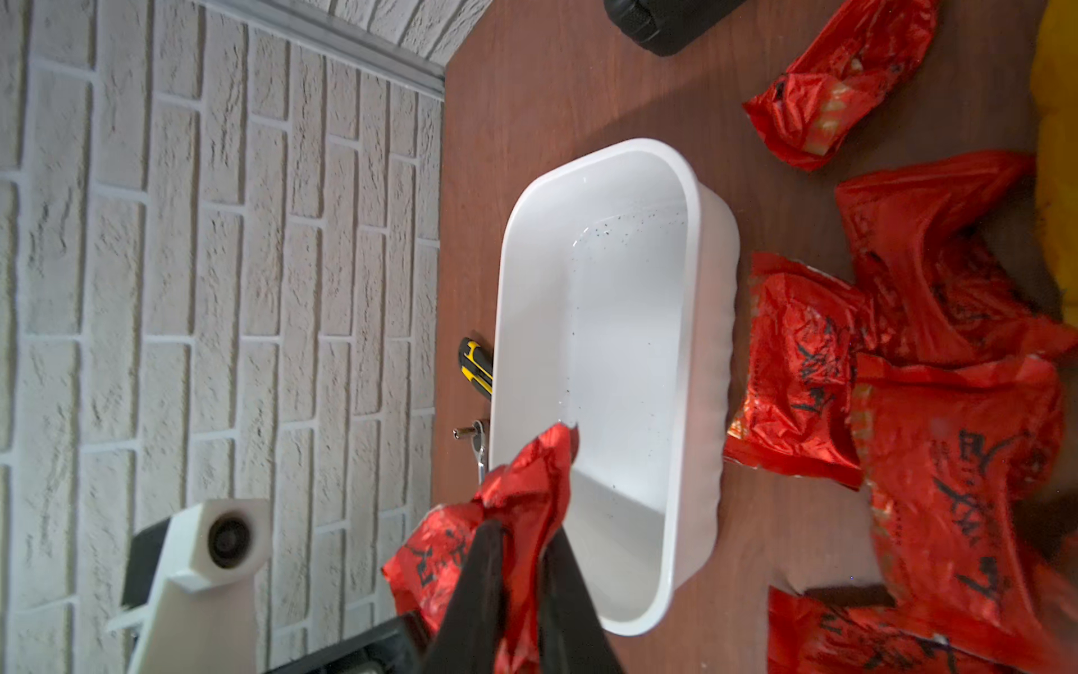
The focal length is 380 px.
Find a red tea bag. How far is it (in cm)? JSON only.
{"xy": [866, 52], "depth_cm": 15.8}
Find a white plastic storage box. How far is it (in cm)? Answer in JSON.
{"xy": [619, 249], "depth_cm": 27.7}
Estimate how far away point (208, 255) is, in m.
0.48
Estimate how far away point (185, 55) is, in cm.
46.1
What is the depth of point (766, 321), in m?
0.17
